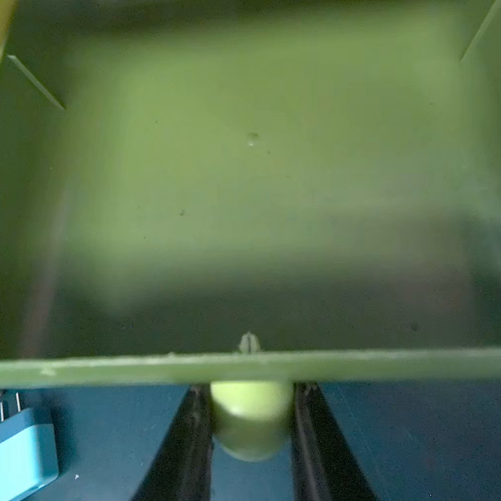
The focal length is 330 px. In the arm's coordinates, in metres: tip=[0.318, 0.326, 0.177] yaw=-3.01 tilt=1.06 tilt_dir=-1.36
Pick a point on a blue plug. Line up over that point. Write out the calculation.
Blue plug: pixel (16, 453)
Spot straight below the gripper: (252, 418)
Error right in the image ~ -0.172 m
Error up in the image ~ -0.007 m
Image right, in the arm's axes = (cos(yaw), sin(yaw)) = (cos(-3.01), sin(-3.01)) = (-0.991, -0.131)
Image up, in the arm's axes = (-sin(yaw), cos(yaw)) = (0.131, -0.991)
Move = error right * image right + error up * image up = -0.172 * (-0.991, -0.131) + (-0.007) * (0.131, -0.991) = (0.170, 0.029) m
Target = tip + move = (0.318, 0.326) + (0.170, 0.029) = (0.488, 0.355) m
Length of the move = sqrt(0.170**2 + 0.029**2) = 0.172 m
Lined up before the move (within 0.02 m)? 0.172 >= 0.02, so no
